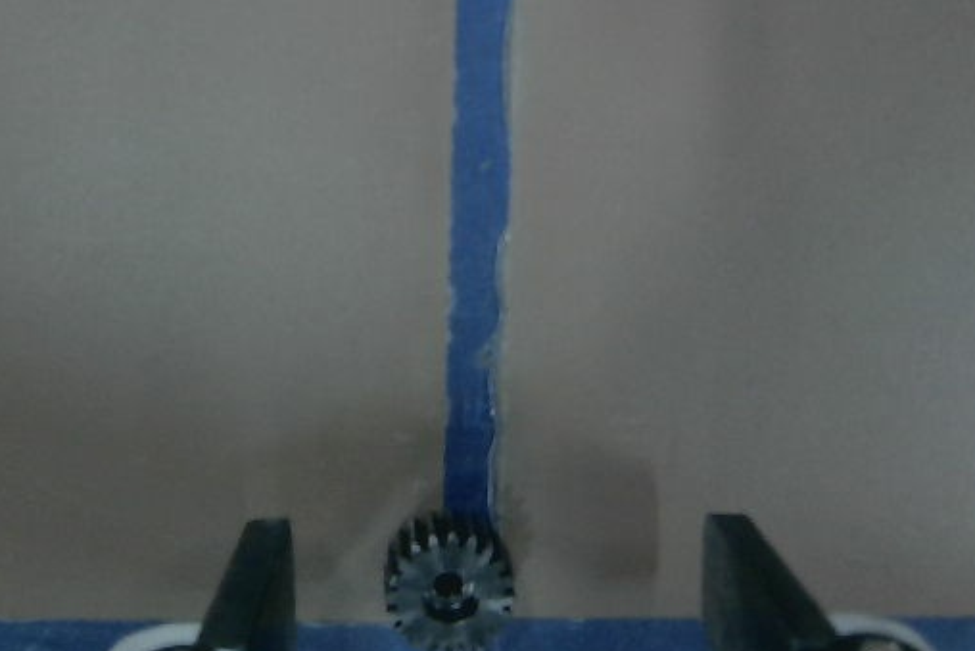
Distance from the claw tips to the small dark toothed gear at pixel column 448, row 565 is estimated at 14 mm.
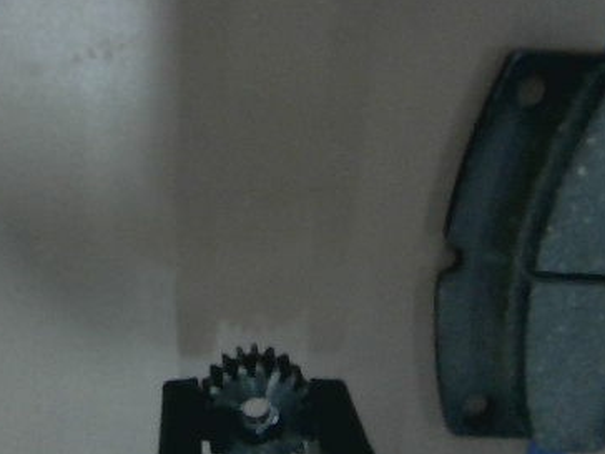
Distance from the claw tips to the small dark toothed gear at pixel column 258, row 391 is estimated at 15 mm.
